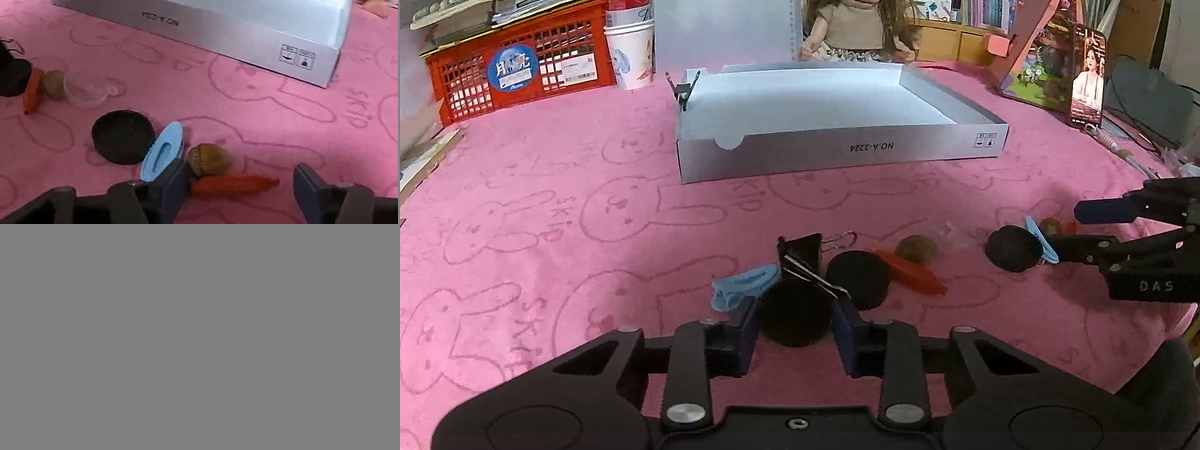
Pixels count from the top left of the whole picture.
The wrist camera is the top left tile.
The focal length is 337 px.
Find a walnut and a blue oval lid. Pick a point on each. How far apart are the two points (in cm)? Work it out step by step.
Walnut: pixel (208, 159), depth ≈ 16.7 cm
Blue oval lid: pixel (163, 152), depth ≈ 17.0 cm
Gap across the image ≈ 2.4 cm
Depth gap = 17.0 - 16.7 = 0.3 cm
Total distance = √(gap across the image² + depth gap²) = √(2.4² + 0.3²) = 2.4 cm
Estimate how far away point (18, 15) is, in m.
0.289
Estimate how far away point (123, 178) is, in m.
0.162
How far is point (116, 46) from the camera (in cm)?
26.6
